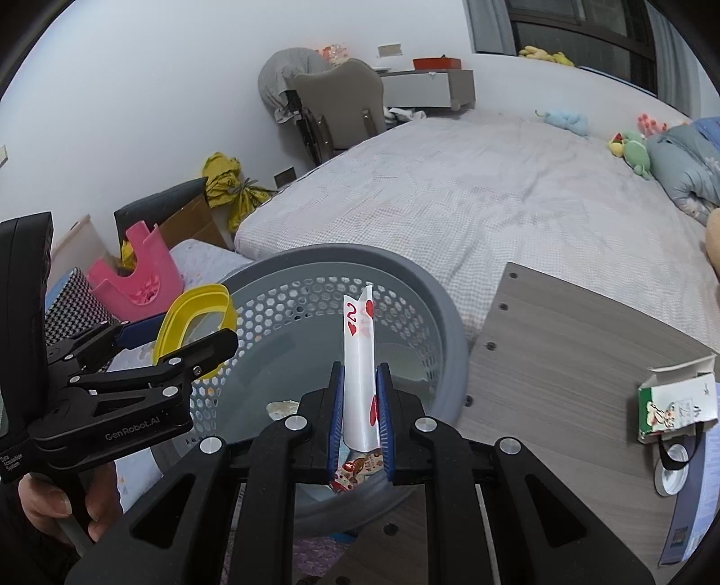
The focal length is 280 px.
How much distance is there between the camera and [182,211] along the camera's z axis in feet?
2.862

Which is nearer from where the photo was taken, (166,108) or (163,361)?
(163,361)

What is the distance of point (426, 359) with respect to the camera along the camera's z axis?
240 mm

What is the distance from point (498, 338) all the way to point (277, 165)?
170.7 cm

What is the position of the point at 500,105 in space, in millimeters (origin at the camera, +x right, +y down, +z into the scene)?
(792, -1108, 1124)

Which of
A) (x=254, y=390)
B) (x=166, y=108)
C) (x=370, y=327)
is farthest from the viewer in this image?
(x=166, y=108)

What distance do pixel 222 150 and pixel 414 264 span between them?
147.9cm

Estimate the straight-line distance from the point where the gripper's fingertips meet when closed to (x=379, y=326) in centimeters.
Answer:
17.9

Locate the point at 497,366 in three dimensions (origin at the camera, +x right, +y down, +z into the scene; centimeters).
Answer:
(9.8, 4.7, 17.7)

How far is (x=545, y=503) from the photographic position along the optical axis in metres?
0.043

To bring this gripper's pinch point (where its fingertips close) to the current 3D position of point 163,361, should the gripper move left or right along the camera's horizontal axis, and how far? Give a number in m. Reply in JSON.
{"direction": "left", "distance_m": 0.097}

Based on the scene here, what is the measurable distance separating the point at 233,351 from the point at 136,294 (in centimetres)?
83.1

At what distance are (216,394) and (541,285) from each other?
348 millimetres

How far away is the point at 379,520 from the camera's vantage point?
0.404ft

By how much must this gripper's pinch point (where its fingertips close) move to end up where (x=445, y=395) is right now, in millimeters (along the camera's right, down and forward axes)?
(45, 14, 8)

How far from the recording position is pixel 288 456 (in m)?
0.064

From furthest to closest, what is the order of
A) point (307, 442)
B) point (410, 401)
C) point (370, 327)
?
point (370, 327)
point (410, 401)
point (307, 442)

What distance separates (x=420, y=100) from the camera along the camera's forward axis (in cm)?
106.0

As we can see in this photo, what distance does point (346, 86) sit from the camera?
95.4 cm

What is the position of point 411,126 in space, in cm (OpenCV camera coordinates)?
(22.1, -76.4, 102.1)

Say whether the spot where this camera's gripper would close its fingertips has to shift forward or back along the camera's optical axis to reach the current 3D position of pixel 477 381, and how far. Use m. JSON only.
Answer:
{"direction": "forward", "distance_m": 0.043}

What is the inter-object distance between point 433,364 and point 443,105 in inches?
51.51

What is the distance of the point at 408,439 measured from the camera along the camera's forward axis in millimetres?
74

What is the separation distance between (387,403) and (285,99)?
1.583 meters

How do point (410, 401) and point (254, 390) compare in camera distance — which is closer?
point (410, 401)

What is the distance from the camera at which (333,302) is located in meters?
0.317

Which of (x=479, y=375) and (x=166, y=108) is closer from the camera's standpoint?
(x=479, y=375)
